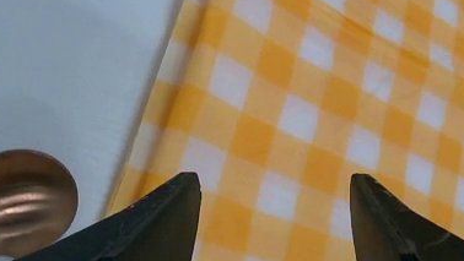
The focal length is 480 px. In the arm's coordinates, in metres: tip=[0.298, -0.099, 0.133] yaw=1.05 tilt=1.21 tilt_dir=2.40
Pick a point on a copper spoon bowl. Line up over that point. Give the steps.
Copper spoon bowl: at (17, 199)
Spot straight below the gripper: (174, 215)
Gap right in the picture ≈ -0.073 m
Gap up in the picture ≈ 0.002 m
Picture right, in the arm's axes = (cos(yaw), sin(yaw)) = (cos(1.05), sin(1.05)) = (0.498, 0.867)
Picture up, in the arm's axes = (-sin(yaw), cos(yaw)) = (-0.867, 0.498)
Move = gap right × picture right + gap up × picture up = -0.073 × (0.498, 0.867) + 0.002 × (-0.867, 0.498) = (-0.038, -0.062) m
New position = tip + move = (0.298, -0.099) + (-0.038, -0.062) = (0.260, -0.161) m
Distance to move = √((-0.038)² + (-0.062)²) = 0.073 m
Lined up already (within 0.02 m)? 0.073 ≥ 0.02, so no
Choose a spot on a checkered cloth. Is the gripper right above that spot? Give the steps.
Checkered cloth: at (393, 32)
Spot straight below the gripper: (174, 215)
Gap right in the picture ≈ 0.151 m
Gap up in the picture ≈ 0.139 m
Picture right, in the arm's axes = (cos(yaw), sin(yaw)) = (cos(1.05), sin(1.05)) = (0.498, 0.867)
Picture up, in the arm's axes = (-sin(yaw), cos(yaw)) = (-0.867, 0.498)
Move = gap right × picture right + gap up × picture up = 0.151 × (0.498, 0.867) + 0.139 × (-0.867, 0.498) = (-0.045, 0.200) m
New position = tip + move = (0.298, -0.099) + (-0.045, 0.200) = (0.253, 0.101) m
Distance to move = √((-0.045)² + 0.200²) = 0.205 m
Lined up (within 0.02 m)? 0.205 ≥ 0.02, so no
